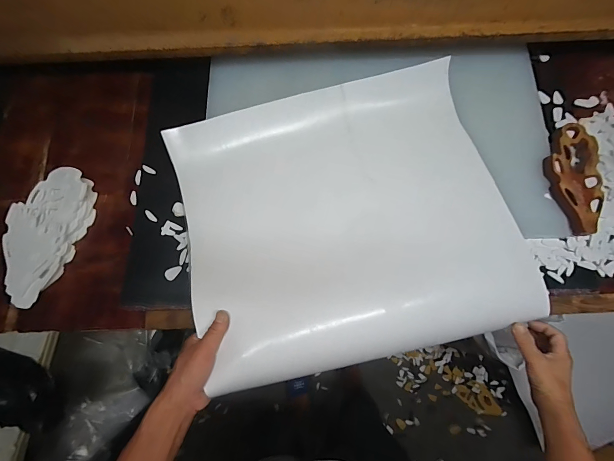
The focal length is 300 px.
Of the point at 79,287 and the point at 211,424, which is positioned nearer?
the point at 79,287

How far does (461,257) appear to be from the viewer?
0.617m

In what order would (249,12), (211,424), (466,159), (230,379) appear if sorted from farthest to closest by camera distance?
(211,424), (466,159), (249,12), (230,379)

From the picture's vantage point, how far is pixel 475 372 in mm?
1338

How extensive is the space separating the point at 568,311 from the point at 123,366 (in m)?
1.253

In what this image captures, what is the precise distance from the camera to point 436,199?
0.644 meters

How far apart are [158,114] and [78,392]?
899mm

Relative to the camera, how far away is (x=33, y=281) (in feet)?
1.811

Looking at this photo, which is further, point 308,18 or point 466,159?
point 466,159

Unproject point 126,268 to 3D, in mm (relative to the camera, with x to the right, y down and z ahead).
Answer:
(-343, 72, 578)

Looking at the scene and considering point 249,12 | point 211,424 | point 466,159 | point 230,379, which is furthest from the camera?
point 211,424

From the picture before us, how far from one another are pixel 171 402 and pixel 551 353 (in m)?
0.603

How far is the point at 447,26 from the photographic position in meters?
0.587

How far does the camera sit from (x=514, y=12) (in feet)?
1.914

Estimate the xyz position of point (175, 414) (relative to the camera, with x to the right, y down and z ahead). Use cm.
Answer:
(-17.1, 24.0, 39.6)

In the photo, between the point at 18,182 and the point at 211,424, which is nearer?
the point at 18,182

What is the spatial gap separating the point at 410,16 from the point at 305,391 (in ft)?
4.337

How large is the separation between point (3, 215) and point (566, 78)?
1.220m

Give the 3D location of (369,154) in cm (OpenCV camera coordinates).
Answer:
(13.4, -16.4, 65.2)

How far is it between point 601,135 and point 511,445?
120.9 cm

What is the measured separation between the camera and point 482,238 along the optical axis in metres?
0.598

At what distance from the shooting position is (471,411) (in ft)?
4.277

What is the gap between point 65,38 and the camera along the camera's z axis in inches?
22.33
